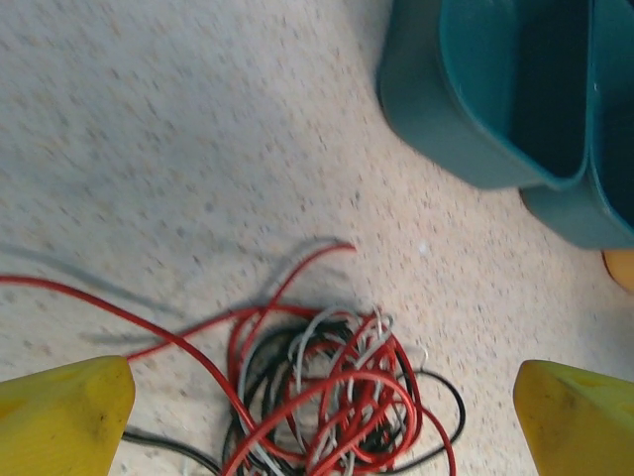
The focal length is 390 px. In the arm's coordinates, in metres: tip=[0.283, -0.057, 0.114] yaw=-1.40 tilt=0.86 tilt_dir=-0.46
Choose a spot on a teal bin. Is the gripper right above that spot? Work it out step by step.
Teal bin: at (482, 84)
Going straight down, the gripper lands at: (203, 347)
Gap right in the image ≈ 0.229 m
Gap up in the image ≈ 0.208 m
Image right, in the arm's axes = (cos(yaw), sin(yaw)) = (cos(-1.40), sin(-1.40)) = (0.170, -0.985)
Image up, in the arm's axes = (-sin(yaw), cos(yaw)) = (0.985, 0.170)
Move = gap right · image right + gap up · image up = 0.229 · (0.170, -0.985) + 0.208 · (0.985, 0.170) = (0.244, -0.190) m
Goal = tip + move = (0.283, -0.057) + (0.244, -0.190) = (0.527, -0.247) m
Distance to move = √(0.244² + (-0.190)²) = 0.309 m
Lined up (within 0.02 m)? 0.309 ≥ 0.02, so no
